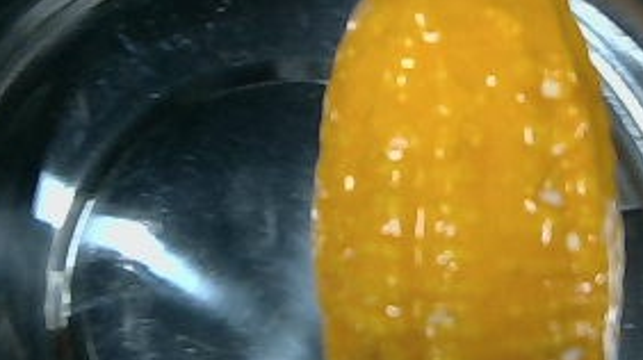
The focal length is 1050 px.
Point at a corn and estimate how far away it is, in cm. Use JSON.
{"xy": [468, 244], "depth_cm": 12.5}
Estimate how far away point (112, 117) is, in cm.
26.8
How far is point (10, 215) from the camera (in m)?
0.260
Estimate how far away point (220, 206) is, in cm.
27.7
